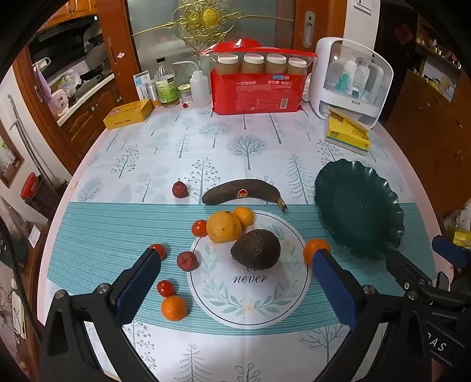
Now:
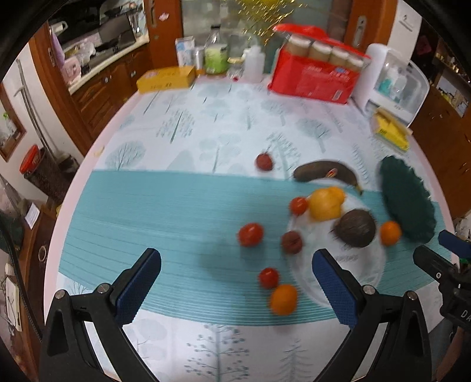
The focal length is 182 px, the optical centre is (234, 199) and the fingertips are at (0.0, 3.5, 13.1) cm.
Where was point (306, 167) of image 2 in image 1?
[214, 191]
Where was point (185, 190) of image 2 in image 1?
[121, 217]
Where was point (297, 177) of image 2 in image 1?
[205, 201]
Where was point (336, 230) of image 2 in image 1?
[232, 251]
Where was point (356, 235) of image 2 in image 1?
[246, 256]
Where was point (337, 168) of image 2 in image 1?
[246, 188]
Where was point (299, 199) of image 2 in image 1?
[198, 223]
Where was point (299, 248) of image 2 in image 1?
[192, 267]
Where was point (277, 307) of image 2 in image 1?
[164, 312]
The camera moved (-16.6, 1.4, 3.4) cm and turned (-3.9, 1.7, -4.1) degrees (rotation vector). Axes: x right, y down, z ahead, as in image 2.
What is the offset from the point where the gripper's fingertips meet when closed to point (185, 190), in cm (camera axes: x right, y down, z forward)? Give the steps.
Same point in image 1: (121, 217)
Lens distortion: too large to triangulate
Depth ≈ 28.3 cm
Right of the camera ≈ -7.9 cm
Down from the camera ≈ -1.4 cm
Offset = (right, down, depth) − fingertips = (-7.9, -1.4, 28.3) − (0.0, 3.5, 13.1) = (-7.9, -4.9, 15.2) cm
If I closed now, would that point be between the fingertips? no
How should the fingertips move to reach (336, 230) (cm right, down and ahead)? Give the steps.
Same point in image 1: (232, 251)
Lens distortion: too large to triangulate
Depth ≈ 23.2 cm
Right of the camera ≈ 14.9 cm
Down from the camera ≈ 4.5 cm
Offset = (right, down, depth) − fingertips = (14.9, 4.5, 23.2) − (0.0, 3.5, 13.1) = (14.9, 1.0, 10.1) cm
If I closed now, would that point be between the fingertips? no
